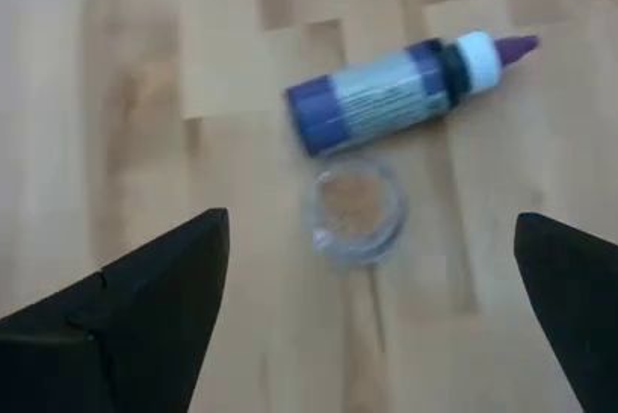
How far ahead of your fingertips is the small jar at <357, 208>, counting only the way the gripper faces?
6.2 cm
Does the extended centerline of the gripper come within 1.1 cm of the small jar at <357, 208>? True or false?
false
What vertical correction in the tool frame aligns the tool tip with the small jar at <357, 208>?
2.6 cm down
